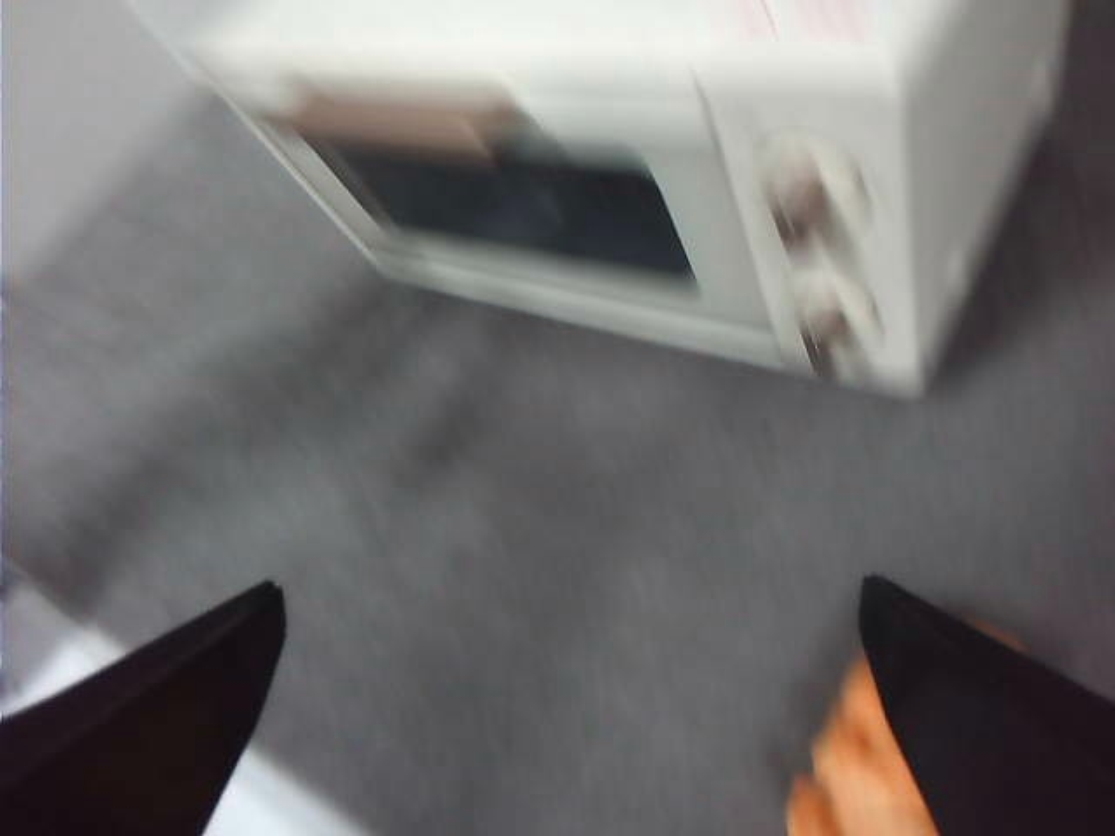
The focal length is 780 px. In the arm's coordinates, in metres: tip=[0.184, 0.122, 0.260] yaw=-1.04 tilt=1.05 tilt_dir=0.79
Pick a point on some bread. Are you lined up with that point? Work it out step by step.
Bread: at (849, 770)
Going straight down, the gripper lands at: (818, 822)
Error right in the picture: about 0.014 m
Error up in the picture: about 0.015 m
Picture right, in the arm's axes = (cos(yaw), sin(yaw)) = (cos(-1.04), sin(-1.04)) = (0.506, -0.862)
Picture up, in the arm's axes = (-sin(yaw), cos(yaw)) = (0.862, 0.506)
Move = error right * picture right + error up * picture up = 0.014 * (0.506, -0.862) + 0.015 * (0.862, 0.506) = (0.020, -0.004) m
New position = tip + move = (0.184, 0.122) + (0.020, -0.004) = (0.204, 0.118) m
Distance to move = sqrt(0.020^2 + (-0.004)^2) = 0.02040 m
Lined up (within 0.02 m)? 0.02040 >= 0.02, so no
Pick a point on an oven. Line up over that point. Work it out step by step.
Oven: at (594, 157)
Going straight down, the gripper lands at: (818, 822)
Error right in the picture: about -0.025 m
Error up in the picture: about 0.220 m
Picture right, in the arm's axes = (cos(yaw), sin(yaw)) = (cos(-1.04), sin(-1.04)) = (0.506, -0.862)
Picture up, in the arm's axes = (-sin(yaw), cos(yaw)) = (0.862, 0.506)
Move = error right * picture right + error up * picture up = -0.025 * (0.506, -0.862) + 0.220 * (0.862, 0.506) = (0.177, 0.133) m
New position = tip + move = (0.184, 0.122) + (0.177, 0.133) = (0.361, 0.255) m
Distance to move = sqrt(0.177^2 + 0.133^2) = 0.221 m
Already lined up (within 0.02 m)? 0.221 >= 0.02, so no
